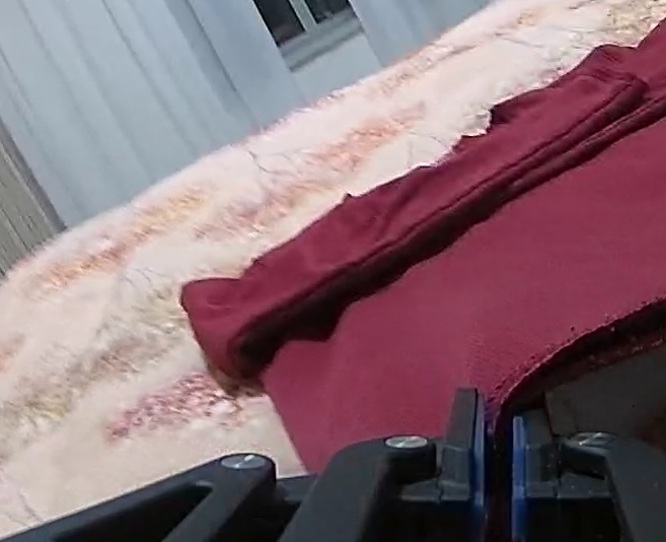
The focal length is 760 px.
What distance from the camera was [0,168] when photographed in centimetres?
283.2

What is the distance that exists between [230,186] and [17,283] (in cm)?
34.3

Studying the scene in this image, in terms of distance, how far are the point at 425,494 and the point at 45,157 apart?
10.083 feet

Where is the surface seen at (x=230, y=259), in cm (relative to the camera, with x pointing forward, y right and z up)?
(75.4, -10.3, 1.1)

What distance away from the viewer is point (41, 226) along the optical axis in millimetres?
2919

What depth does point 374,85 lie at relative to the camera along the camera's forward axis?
1053mm

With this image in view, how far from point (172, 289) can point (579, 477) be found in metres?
0.66

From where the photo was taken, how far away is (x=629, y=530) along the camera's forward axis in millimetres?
75

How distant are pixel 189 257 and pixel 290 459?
46.7 centimetres

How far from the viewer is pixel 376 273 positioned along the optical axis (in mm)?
439

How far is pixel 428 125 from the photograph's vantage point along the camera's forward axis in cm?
80.3

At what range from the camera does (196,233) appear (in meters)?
0.86

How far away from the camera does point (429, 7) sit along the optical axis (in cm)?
307.7

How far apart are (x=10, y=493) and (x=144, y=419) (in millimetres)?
139

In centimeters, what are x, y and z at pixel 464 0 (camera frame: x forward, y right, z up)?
(309.4, 54.3, 117.1)

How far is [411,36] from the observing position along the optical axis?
308.8 cm

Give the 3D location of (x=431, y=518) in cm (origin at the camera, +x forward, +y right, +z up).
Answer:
(10.1, 1.3, -3.5)

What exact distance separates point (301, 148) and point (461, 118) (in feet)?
0.89
